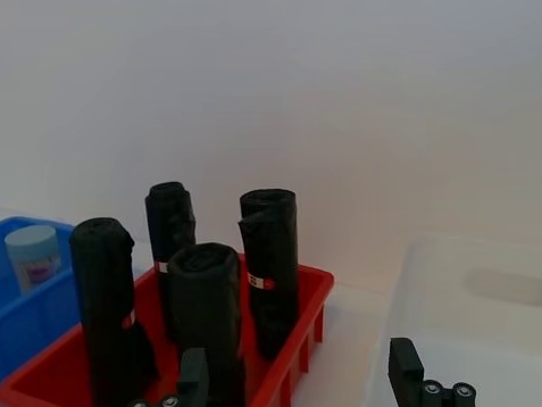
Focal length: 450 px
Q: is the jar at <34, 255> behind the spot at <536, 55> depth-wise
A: yes
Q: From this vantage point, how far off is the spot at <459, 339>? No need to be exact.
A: It's about 43 centimetres away.
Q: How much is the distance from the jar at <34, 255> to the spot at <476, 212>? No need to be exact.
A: I get 47 centimetres.
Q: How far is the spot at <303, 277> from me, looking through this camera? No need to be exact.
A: The spot at <303, 277> sits about 45 centimetres away.
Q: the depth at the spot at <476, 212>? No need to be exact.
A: Around 45 centimetres.
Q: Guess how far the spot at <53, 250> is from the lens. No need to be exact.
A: About 50 centimetres from the camera.
